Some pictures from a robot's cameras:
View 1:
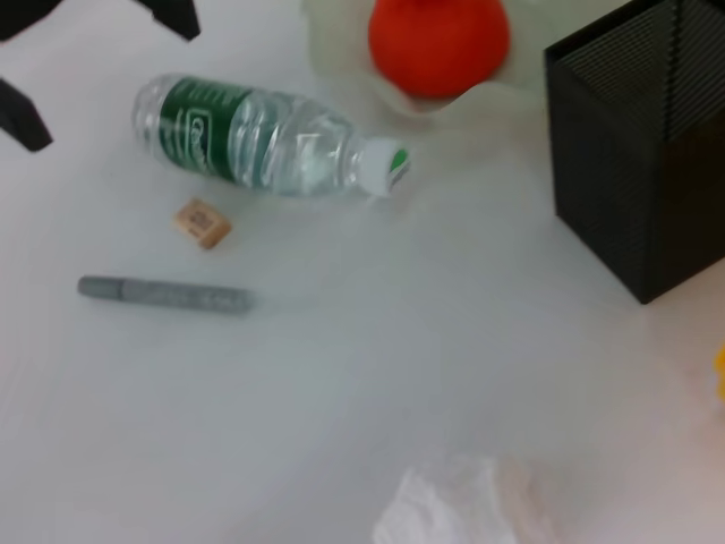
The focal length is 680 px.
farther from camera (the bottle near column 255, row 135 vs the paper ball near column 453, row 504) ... The bottle
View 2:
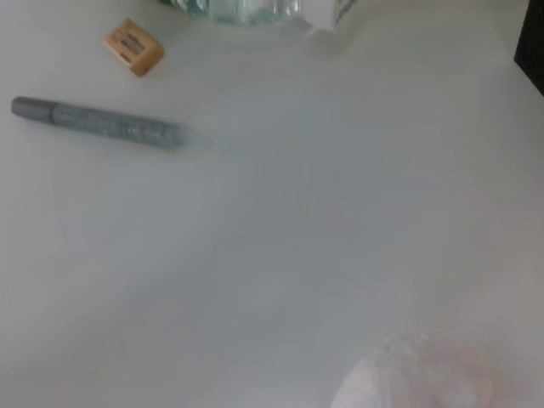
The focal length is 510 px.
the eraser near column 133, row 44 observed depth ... 30.0 centimetres
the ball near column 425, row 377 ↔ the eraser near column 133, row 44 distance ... 23.5 centimetres
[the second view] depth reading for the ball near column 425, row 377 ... 21.2 centimetres
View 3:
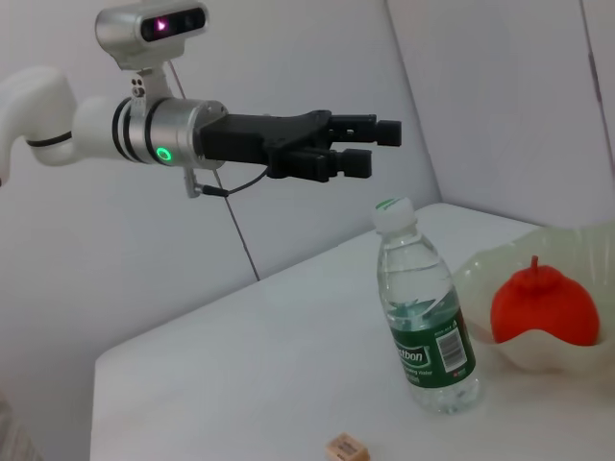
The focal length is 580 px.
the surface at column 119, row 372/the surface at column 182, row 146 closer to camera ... The surface at column 182, row 146
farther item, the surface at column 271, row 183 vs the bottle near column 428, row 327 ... The surface at column 271, row 183
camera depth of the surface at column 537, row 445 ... 41.5 centimetres
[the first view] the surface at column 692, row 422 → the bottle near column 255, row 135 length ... 26.1 centimetres
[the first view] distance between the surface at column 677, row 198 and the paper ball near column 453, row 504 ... 15.7 centimetres
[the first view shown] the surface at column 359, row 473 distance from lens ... 31.8 centimetres
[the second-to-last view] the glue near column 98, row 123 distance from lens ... 29.0 centimetres
